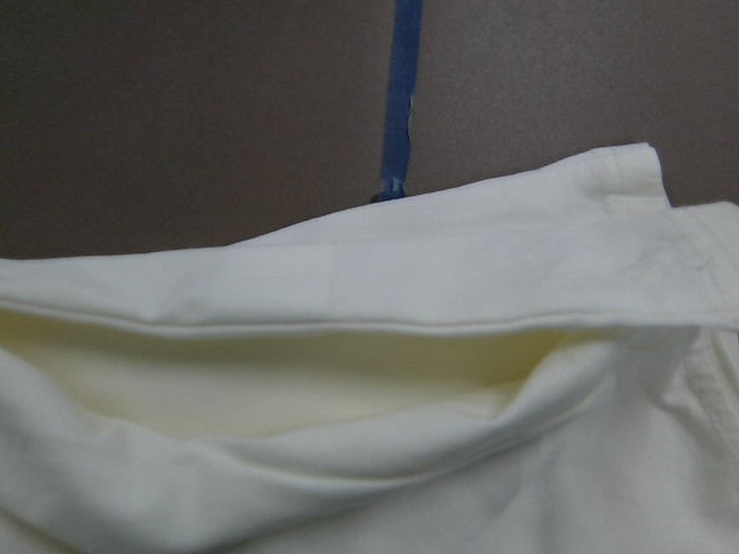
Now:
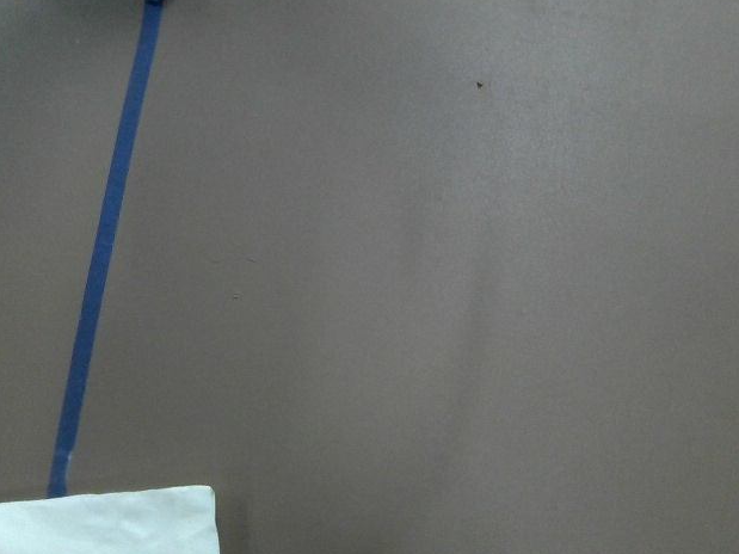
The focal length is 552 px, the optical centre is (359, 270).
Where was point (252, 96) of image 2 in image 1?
out of view
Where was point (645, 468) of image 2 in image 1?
out of view
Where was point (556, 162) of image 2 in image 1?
out of view
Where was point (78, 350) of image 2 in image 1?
out of view
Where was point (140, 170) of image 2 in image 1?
out of view
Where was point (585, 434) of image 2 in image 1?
out of view
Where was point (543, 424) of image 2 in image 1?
out of view
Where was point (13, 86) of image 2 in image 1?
out of view
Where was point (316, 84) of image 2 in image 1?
out of view
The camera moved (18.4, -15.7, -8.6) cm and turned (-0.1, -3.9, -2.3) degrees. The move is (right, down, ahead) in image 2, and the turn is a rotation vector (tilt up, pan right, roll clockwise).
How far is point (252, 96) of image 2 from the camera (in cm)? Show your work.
Same point in image 1: out of view, so can't triangulate
Estimated depth ≈ 30.5 cm
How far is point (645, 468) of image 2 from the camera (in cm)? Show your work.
Same point in image 1: out of view, so can't triangulate
Estimated depth ≈ 28.3 cm
